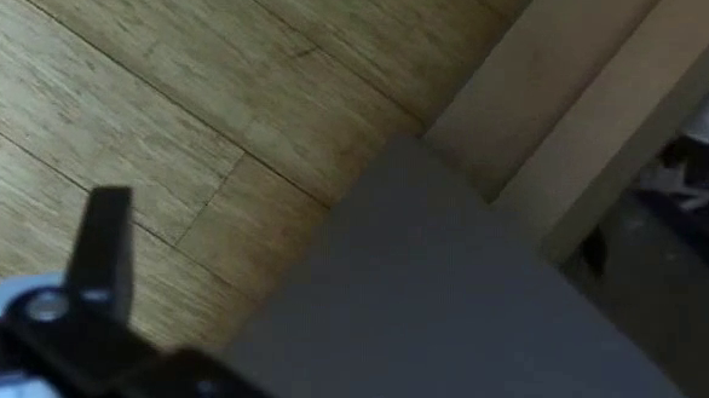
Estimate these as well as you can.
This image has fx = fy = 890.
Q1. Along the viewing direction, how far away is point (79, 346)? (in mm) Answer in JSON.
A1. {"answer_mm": 105}

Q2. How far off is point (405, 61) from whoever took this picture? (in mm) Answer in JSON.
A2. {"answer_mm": 971}

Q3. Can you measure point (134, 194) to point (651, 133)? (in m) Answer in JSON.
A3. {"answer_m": 0.516}

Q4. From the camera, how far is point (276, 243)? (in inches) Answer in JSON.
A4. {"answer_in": 39.8}

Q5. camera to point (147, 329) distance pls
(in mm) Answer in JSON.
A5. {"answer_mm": 1015}

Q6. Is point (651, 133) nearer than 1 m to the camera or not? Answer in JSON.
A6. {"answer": true}

